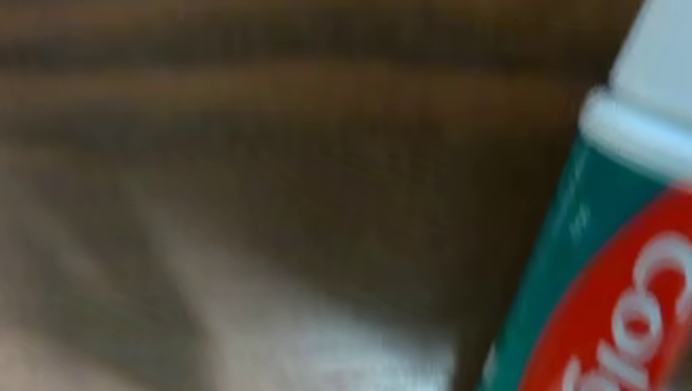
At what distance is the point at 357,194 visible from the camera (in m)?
0.095

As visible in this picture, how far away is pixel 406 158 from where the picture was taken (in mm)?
93

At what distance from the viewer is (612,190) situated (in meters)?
0.075

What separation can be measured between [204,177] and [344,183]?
0.062 feet

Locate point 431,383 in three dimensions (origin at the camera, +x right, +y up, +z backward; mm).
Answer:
(13, -29, -102)

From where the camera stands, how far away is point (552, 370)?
0.265 ft

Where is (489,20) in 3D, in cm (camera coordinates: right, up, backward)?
(1.8, 2.2, -8.6)

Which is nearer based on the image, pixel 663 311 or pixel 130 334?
pixel 663 311

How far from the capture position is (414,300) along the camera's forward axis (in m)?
0.099

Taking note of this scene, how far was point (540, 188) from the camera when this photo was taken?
91 millimetres

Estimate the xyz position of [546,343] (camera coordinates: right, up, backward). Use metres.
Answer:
(0.025, -0.018, -0.081)

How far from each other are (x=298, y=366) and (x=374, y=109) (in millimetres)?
41

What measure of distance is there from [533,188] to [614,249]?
0.060 feet

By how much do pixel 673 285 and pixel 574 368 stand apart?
0.016 metres

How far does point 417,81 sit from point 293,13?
17mm

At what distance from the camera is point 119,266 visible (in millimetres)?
104

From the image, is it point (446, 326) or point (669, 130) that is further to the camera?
point (446, 326)

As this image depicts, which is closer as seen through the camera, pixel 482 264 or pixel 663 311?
pixel 663 311

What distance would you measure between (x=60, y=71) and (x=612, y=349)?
7.8 cm

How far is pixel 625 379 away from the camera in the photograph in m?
0.078

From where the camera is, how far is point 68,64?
9.6cm
